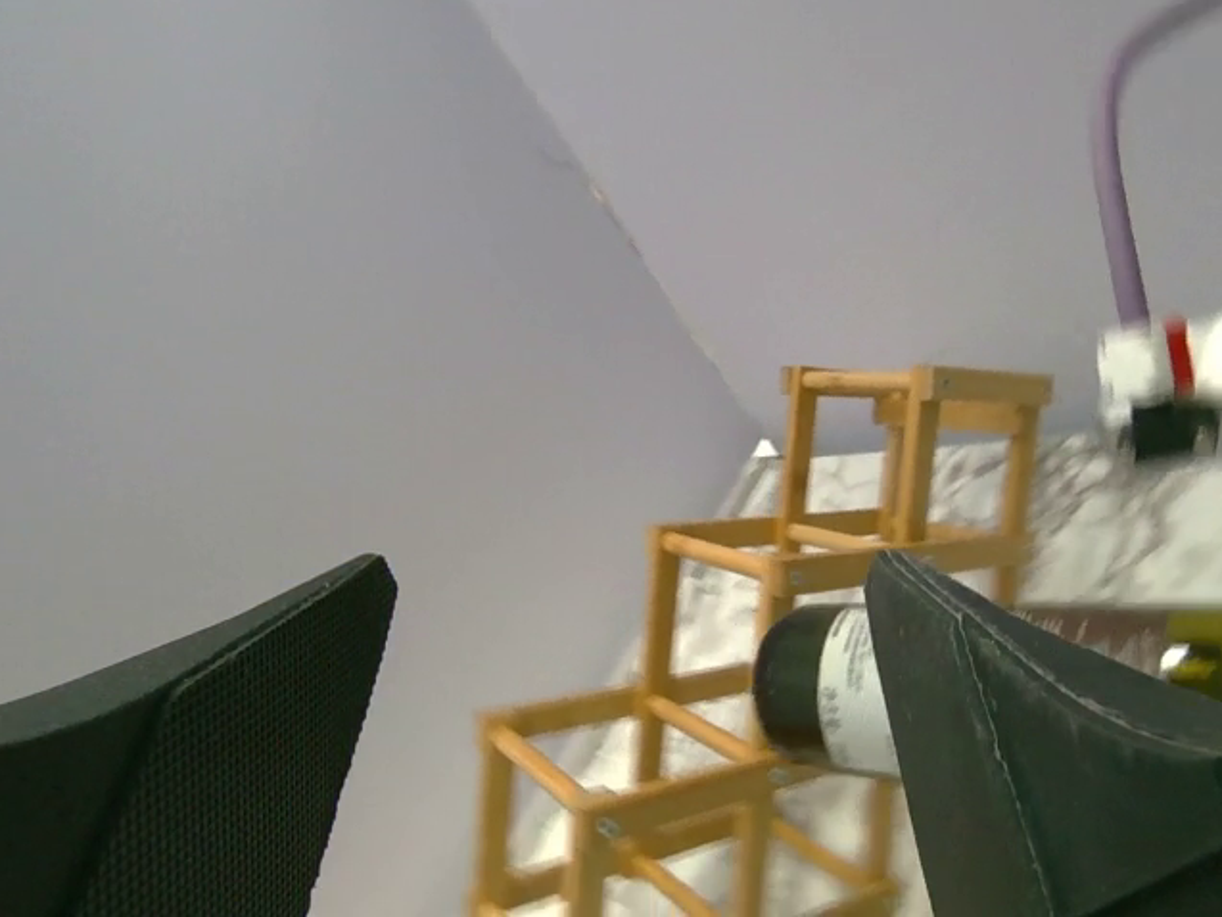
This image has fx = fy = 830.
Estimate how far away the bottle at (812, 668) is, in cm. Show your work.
Actual size ≈ 6.6 cm
Edge pixels: (800, 608), (833, 770)
Size in pixels = √((833 - 800)² + (770 - 608)²) = 165 px
Depth = focal length · actual size / size in pixels = 830 · 6.6 / 165 = 33.2 cm
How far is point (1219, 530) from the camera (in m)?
0.575
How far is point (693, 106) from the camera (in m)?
0.729
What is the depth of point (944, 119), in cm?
62.5
